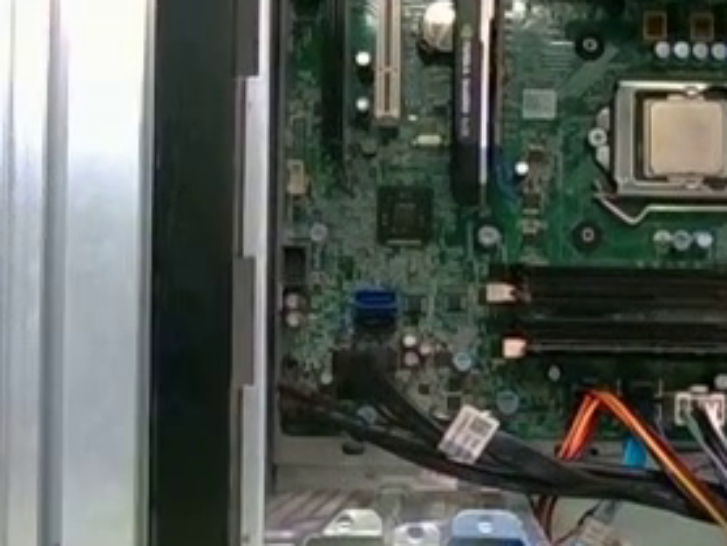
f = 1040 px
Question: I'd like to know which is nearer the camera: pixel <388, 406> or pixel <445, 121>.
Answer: Out of pixel <388, 406> and pixel <445, 121>, closest to the camera is pixel <388, 406>.

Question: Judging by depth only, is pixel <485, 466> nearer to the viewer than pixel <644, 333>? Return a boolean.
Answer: True

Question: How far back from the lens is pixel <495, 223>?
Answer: Pixel <495, 223> sits 0.405 m from the camera.

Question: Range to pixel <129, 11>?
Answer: The depth of pixel <129, 11> is 0.449 m.

